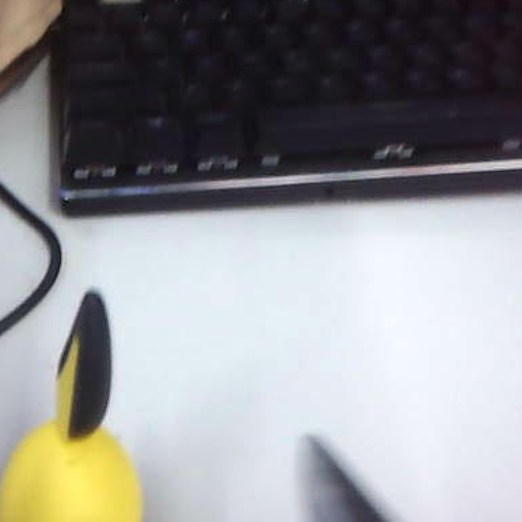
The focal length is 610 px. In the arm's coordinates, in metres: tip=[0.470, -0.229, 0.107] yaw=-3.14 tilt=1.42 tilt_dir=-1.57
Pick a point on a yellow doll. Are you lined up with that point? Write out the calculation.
Yellow doll: pixel (75, 468)
Where the gripper would land, going straight down: below the image
Error right in the image ~ -0.010 m
Error up in the image ~ 0.011 m
Image right, in the arm's axes = (cos(yaw), sin(yaw)) = (cos(-3.14), sin(-3.14)) = (-1.000, -0.002)
Image up, in the arm's axes = (-sin(yaw), cos(yaw)) = (0.002, -1.000)
Move = error right * image right + error up * image up = -0.010 * (-1.000, -0.002) + 0.011 * (0.002, -1.000) = (0.010, -0.011) m
Goal = tip + move = (0.470, -0.229) + (0.010, -0.011) = (0.480, -0.240) m
Length of the move = sqrt(0.010**2 + (-0.011)**2) = 0.015 m
Lined up (within 0.02 m)? 0.015 < 0.02, so yes
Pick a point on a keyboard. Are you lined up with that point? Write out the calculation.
Keyboard: pixel (330, 75)
Where the gripper would land, going straight down: below the image
Error right in the image ~ 0.069 m
Error up in the image ~ 0.182 m
Image right, in the arm's axes = (cos(yaw), sin(yaw)) = (cos(-3.14), sin(-3.14)) = (-1.000, -0.002)
Image up, in the arm's axes = (-sin(yaw), cos(yaw)) = (0.002, -1.000)
Move = error right * image right + error up * image up = 0.069 * (-1.000, -0.002) + 0.182 * (0.002, -1.000) = (-0.069, -0.182) m
Goal = tip + move = (0.470, -0.229) + (-0.069, -0.182) = (0.401, -0.411) m
Length of the move = sqrt((-0.069)**2 + (-0.182)**2) = 0.195 m
Lined up (within 0.02 m)? 0.195 >= 0.02, so no
